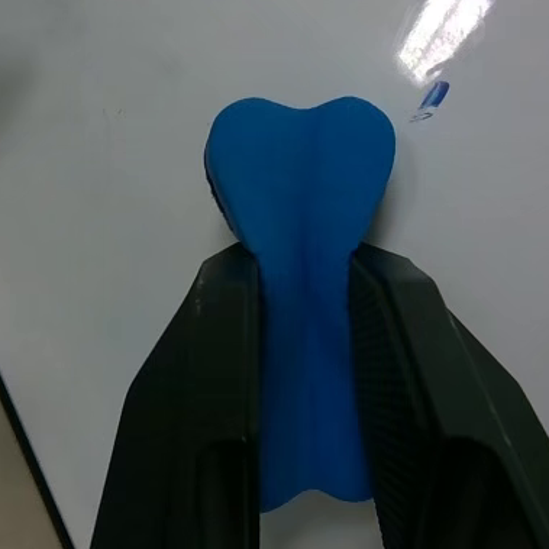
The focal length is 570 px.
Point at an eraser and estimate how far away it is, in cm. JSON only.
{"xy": [299, 181], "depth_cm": 9.6}
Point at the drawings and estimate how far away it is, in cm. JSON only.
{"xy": [432, 99], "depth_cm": 11.3}
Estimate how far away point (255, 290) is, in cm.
7.9
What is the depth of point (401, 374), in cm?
6.6
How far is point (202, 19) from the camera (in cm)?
13.6
